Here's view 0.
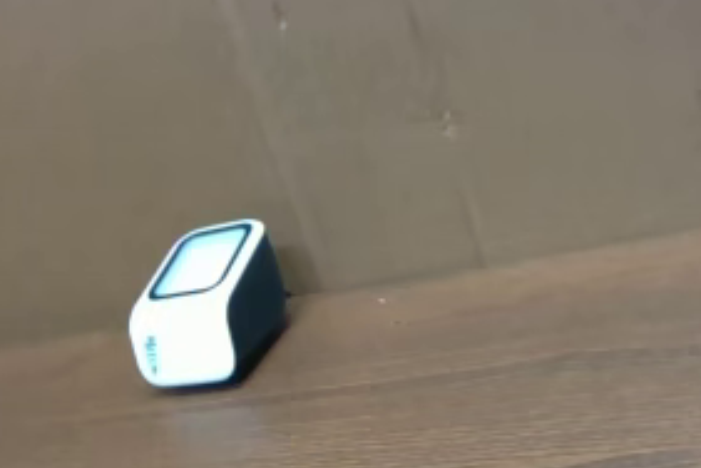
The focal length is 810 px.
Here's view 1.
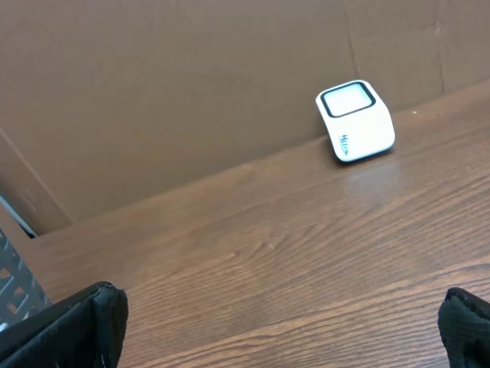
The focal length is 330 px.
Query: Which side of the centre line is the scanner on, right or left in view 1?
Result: right
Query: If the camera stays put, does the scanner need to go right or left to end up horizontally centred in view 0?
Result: right
